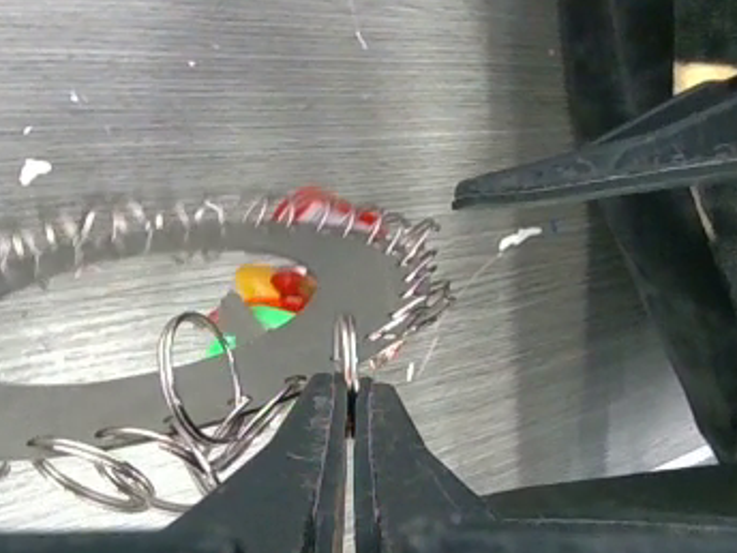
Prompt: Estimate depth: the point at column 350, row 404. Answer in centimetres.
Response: The camera is 13.0 cm from the point at column 350, row 404.

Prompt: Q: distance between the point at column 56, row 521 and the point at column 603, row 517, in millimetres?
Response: I get 196 mm.

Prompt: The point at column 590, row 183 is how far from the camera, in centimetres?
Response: Around 16.1 cm.

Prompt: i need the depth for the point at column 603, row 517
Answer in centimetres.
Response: Depth: 16.4 cm.

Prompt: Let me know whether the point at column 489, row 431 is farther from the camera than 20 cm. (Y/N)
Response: Y

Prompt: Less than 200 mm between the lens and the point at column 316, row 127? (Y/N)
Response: N

